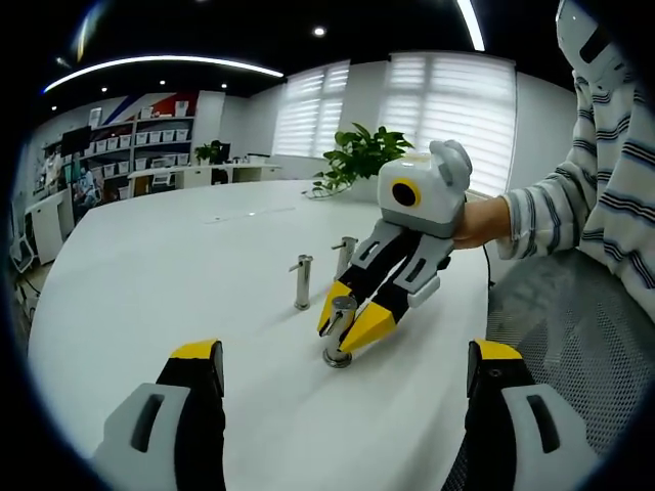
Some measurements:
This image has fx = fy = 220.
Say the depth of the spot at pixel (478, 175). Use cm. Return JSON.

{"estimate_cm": 193.3}

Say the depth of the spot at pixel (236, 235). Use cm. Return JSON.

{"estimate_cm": 40.1}

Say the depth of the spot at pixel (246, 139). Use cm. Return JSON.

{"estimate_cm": 441.0}

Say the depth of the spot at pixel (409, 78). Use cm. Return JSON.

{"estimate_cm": 202.7}

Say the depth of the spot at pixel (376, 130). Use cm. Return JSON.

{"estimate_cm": 252.9}

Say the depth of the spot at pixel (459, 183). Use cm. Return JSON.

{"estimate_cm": 15.6}

